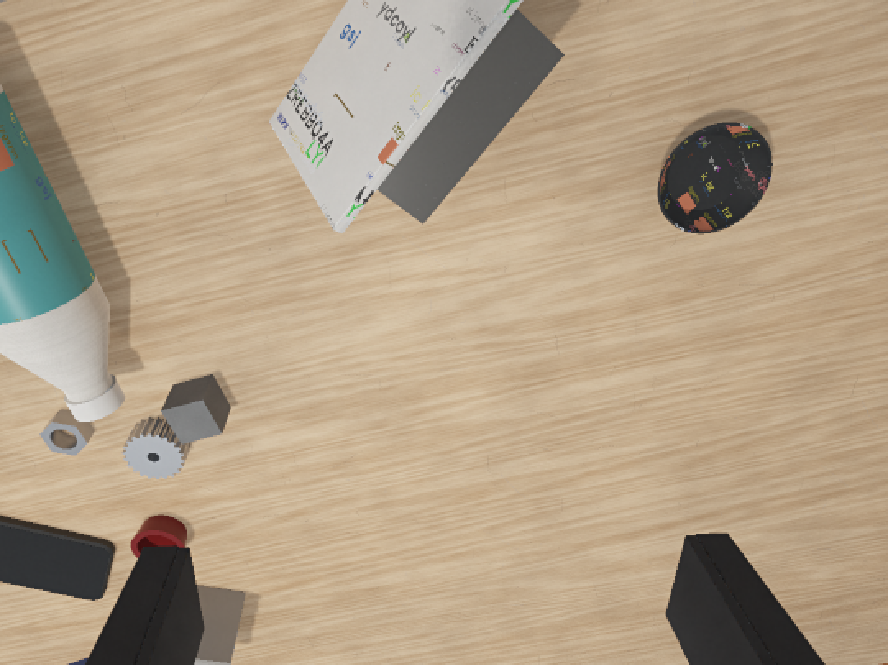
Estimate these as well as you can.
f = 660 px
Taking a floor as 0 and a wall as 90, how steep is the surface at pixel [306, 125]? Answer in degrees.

58 deg

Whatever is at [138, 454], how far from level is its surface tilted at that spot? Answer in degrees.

1 deg

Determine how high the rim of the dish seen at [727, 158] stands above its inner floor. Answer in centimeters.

1 cm

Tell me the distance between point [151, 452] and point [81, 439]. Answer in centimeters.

5 cm

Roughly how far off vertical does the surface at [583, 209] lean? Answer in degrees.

90 deg

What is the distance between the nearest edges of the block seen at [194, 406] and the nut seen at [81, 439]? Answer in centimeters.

7 cm

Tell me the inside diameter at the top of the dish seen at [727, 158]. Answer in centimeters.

6 cm

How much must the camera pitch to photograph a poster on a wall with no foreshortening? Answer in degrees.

59 deg

